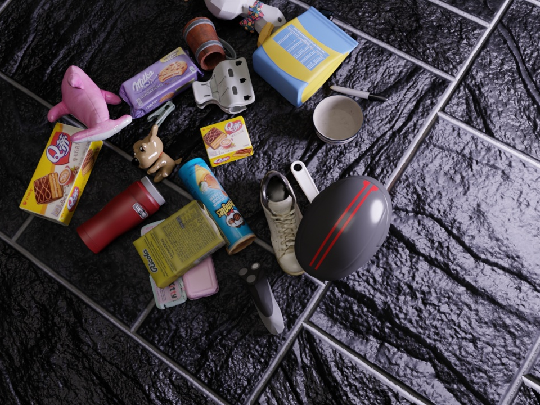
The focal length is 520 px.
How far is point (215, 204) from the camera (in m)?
1.13
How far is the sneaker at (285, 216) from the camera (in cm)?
112.7
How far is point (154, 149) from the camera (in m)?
1.17
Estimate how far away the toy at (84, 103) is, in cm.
123.4
